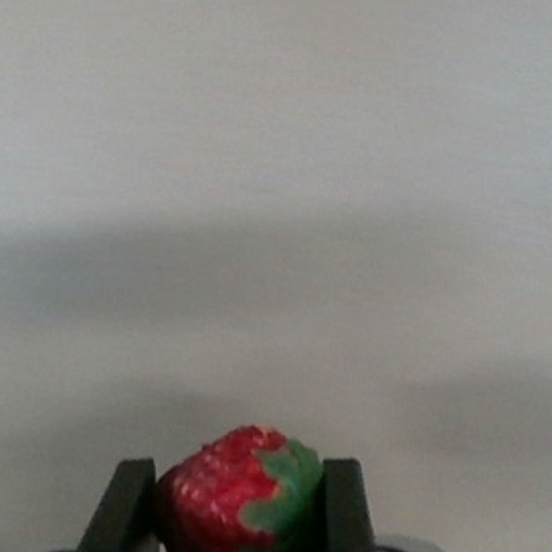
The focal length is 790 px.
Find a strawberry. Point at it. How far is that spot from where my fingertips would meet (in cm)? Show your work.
Where the fingertips would meet: at (238, 500), depth ≈ 16.4 cm
Strawberry: at (237, 514), depth ≈ 13.5 cm
Forward = object depth - fingertip depth = 13.5 - 16.4 = -2.9 cm
Right of the fingertips ≈ 0.2 cm
Down from the fingertips ≈ -0.8 cm
Total distance = √(forward² + right² + down²) = √((-2.9)² + 0.2² + (-0.8)²) = 3.0 cm
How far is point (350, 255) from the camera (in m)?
0.24
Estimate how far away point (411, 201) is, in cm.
23.4
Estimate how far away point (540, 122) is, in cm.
22.8
